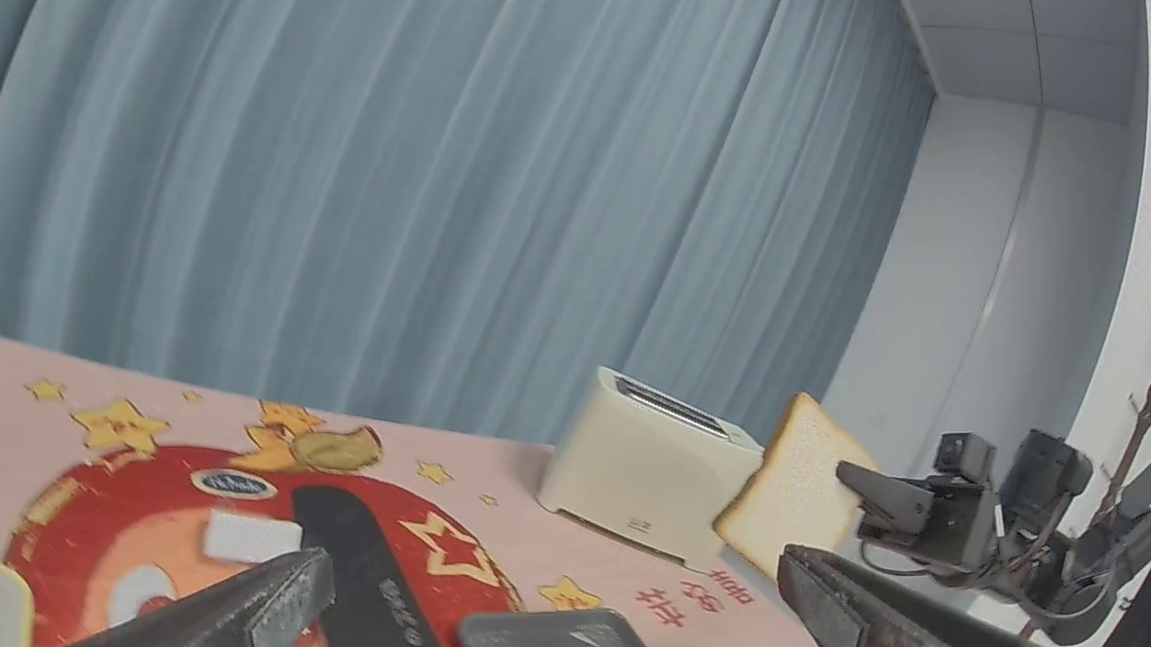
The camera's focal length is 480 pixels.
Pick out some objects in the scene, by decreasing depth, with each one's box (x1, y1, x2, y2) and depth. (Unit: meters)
- white toaster: [538, 367, 763, 572]; 0.504 m
- white rectangular block: [203, 509, 302, 564]; 0.255 m

